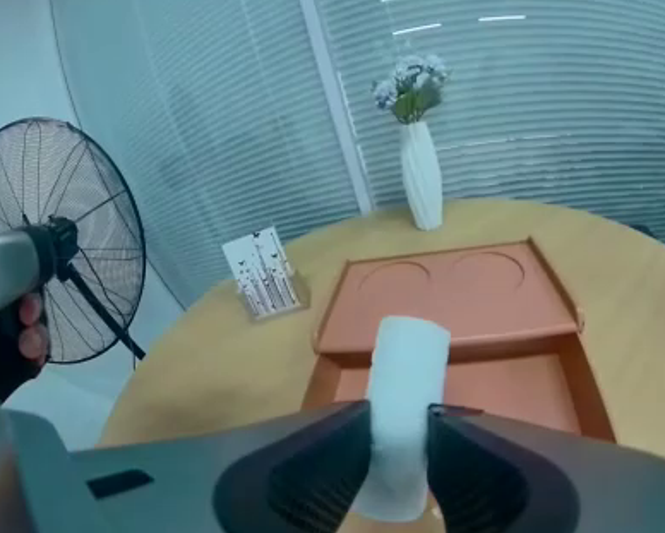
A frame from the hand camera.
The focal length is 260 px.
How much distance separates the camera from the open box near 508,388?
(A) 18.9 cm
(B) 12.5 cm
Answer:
(A)
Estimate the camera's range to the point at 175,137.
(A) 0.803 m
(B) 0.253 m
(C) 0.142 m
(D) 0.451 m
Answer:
(A)
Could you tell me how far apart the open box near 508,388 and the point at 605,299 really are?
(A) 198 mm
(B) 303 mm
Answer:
(A)
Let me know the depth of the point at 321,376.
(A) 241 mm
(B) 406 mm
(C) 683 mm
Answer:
(A)
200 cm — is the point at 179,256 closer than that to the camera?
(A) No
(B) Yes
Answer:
(B)
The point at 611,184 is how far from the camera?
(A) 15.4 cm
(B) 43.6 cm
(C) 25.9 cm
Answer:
(B)
